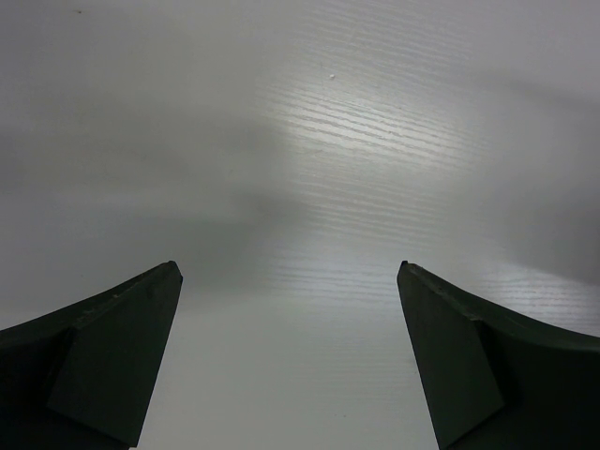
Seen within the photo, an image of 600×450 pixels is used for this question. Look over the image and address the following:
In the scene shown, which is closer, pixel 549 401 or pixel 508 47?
pixel 549 401

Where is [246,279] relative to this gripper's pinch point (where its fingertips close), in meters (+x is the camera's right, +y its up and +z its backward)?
(-0.027, -0.013, -0.066)

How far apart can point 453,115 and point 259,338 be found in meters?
0.177

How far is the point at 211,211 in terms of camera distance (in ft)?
0.648

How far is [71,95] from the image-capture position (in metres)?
0.166

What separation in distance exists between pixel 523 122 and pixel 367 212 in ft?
0.360

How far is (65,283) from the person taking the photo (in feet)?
0.633

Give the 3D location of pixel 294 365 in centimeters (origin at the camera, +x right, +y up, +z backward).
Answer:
(-0.6, -9.2, -24.2)

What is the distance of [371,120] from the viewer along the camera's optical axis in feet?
0.656

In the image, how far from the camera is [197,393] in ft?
0.765

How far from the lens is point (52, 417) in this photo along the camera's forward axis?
7.4 cm

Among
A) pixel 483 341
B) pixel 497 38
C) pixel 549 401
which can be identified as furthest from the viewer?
pixel 497 38

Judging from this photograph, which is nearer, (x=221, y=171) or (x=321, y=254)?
(x=221, y=171)

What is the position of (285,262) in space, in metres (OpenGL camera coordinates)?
(-0.011, -0.022, -0.217)

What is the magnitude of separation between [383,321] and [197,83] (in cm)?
18.3

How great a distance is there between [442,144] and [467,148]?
0.055 ft

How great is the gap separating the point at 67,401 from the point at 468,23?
232 millimetres

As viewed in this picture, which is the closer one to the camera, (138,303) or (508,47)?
(138,303)

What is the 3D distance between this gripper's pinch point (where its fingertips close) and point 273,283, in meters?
0.073

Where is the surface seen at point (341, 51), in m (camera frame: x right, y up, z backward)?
(0.019, 0.088, -0.185)

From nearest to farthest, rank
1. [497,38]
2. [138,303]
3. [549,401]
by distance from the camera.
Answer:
[549,401], [138,303], [497,38]

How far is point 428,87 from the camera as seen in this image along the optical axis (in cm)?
20.1

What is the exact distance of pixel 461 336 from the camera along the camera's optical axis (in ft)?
0.297

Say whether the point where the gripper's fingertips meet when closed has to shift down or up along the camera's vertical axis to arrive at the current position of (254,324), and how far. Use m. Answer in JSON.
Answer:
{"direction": "down", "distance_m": 0.043}

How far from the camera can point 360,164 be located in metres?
0.207

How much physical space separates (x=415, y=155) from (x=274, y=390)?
177mm

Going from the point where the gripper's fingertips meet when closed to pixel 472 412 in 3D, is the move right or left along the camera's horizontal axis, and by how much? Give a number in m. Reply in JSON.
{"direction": "right", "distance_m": 0.046}
